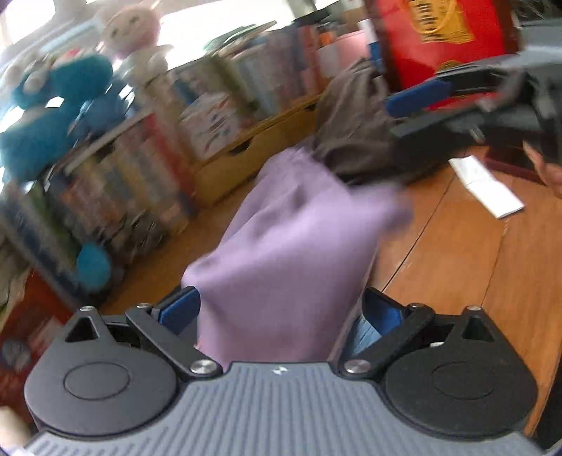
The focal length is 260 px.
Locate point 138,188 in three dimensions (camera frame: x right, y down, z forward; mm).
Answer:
(-284, -80, 459)

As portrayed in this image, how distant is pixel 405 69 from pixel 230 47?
407 mm

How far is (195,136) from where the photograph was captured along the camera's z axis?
0.47 m

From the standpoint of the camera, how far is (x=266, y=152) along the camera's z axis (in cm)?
56.8

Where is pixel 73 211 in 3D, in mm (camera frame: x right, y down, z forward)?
(-385, -33, 371)

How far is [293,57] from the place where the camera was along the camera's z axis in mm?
602

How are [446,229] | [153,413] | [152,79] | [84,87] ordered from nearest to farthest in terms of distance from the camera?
[153,413]
[446,229]
[84,87]
[152,79]

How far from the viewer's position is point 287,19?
72.0 centimetres

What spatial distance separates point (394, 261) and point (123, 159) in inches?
19.25

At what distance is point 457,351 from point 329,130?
0.38m

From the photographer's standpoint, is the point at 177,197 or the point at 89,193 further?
the point at 177,197

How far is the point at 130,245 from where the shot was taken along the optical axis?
1.475 ft

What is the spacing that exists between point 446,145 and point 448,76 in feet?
0.32

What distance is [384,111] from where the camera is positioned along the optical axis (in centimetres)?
32.0

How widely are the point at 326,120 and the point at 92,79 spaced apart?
1.470ft

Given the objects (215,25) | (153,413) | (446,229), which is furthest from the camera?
(215,25)

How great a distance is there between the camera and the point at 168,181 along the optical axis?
48.7cm

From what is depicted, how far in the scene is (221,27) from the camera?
0.60 meters

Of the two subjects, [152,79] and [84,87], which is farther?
[152,79]

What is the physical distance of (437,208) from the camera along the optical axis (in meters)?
0.27

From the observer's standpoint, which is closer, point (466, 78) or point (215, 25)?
point (466, 78)

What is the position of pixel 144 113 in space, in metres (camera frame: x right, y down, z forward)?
(-0.269, -0.226, 0.425)

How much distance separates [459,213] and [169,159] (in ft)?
1.63
